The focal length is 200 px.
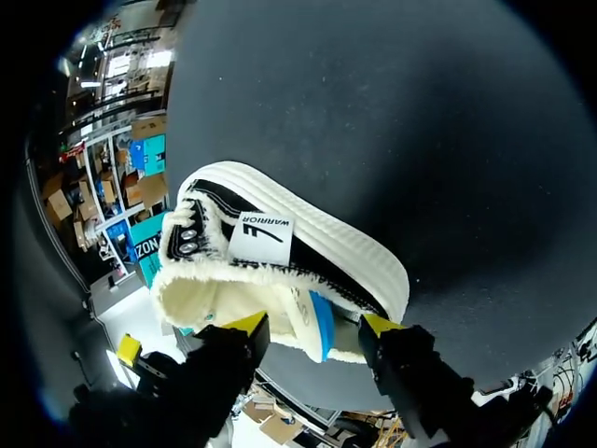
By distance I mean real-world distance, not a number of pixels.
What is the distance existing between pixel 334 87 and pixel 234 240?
10.9 cm

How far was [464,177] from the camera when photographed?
0.072m

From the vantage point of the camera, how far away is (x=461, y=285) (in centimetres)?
9.2

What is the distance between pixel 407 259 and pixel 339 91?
4.32 inches

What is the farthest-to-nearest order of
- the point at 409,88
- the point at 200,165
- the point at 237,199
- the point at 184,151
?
1. the point at 184,151
2. the point at 200,165
3. the point at 237,199
4. the point at 409,88

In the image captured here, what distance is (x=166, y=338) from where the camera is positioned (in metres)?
2.276

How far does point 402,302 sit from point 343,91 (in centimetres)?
13.0

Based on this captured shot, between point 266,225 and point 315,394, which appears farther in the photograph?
point 315,394

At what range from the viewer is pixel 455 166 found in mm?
73

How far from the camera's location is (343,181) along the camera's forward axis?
0.385 ft

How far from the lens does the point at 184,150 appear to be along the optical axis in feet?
0.845

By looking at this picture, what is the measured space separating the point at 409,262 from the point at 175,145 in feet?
1.360

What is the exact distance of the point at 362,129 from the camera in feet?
0.312

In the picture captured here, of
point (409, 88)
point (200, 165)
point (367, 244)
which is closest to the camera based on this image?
point (409, 88)

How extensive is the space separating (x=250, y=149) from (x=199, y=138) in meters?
0.124

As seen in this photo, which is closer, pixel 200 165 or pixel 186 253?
pixel 186 253

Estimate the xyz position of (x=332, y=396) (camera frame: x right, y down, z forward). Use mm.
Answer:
(42, 309, 289)

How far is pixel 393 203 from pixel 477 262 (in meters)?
0.063

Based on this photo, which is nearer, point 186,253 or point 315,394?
point 186,253

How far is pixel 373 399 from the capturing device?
0.686 ft

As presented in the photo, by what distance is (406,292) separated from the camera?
108 millimetres

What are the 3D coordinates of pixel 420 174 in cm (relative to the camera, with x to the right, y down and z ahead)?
(5.7, -3.3, 8.7)

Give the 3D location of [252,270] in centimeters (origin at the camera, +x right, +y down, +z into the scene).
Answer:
(-2.8, 1.6, 9.1)
